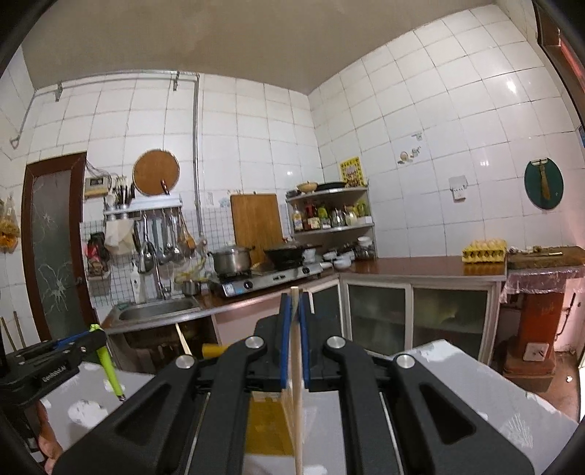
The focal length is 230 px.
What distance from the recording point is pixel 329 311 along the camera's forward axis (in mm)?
1498

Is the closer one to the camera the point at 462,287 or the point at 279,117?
the point at 462,287

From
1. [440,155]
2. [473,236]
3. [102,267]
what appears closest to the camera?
[102,267]

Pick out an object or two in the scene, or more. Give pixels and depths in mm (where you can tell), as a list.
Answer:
- yellow basket (266, 420): 215 mm
- single wooden chopstick (297, 402)
- green fork (109, 369)
- egg tray (484, 252): 956 mm

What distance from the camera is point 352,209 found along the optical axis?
6.361ft

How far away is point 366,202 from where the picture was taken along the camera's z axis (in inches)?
76.76

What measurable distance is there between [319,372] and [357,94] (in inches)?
92.68

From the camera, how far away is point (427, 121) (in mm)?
1340

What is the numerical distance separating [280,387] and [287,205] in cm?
202.5

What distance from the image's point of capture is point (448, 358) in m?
0.355

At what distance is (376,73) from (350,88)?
0.334 m

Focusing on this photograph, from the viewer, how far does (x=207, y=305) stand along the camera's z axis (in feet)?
3.600

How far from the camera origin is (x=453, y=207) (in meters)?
1.322

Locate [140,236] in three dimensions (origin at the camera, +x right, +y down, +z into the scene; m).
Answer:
(-1.037, -0.023, 1.278)

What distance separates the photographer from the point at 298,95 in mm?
2260

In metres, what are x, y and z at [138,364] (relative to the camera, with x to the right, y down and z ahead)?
(-1.048, 0.843, 1.080)

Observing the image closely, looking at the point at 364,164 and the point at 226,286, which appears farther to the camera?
the point at 364,164

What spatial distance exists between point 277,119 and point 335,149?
2.208 ft
